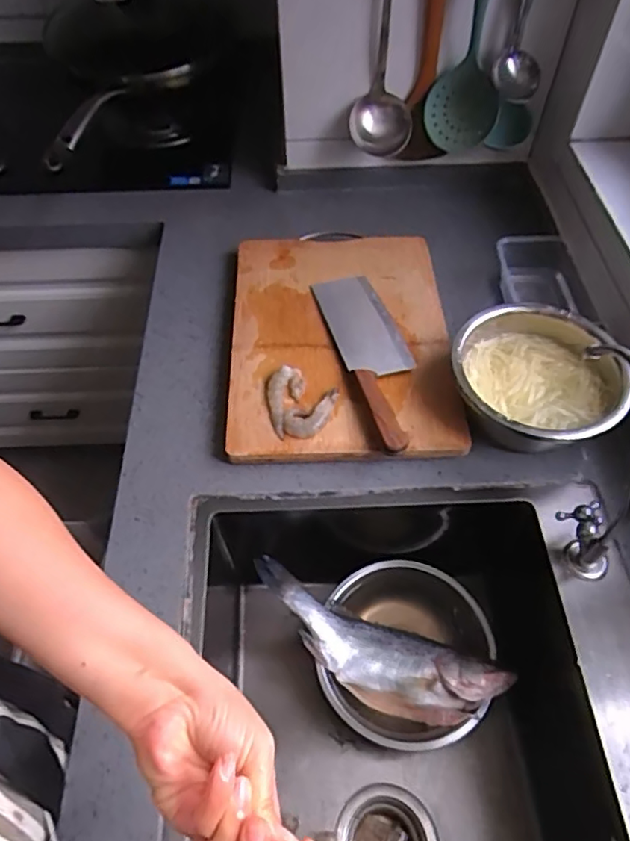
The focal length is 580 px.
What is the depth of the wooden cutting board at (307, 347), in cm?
76.3
